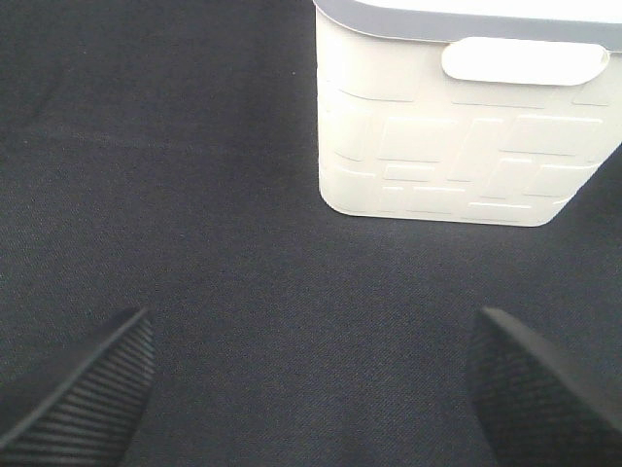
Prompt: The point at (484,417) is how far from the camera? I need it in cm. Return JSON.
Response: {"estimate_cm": 11.2}

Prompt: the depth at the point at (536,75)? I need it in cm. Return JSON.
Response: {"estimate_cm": 27.5}

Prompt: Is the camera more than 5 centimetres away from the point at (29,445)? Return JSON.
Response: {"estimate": true}

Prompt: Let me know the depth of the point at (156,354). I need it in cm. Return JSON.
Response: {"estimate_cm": 35.5}

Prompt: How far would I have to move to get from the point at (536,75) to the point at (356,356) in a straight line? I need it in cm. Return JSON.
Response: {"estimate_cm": 22.2}

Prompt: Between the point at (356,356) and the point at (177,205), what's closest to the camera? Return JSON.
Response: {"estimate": "point at (356,356)"}

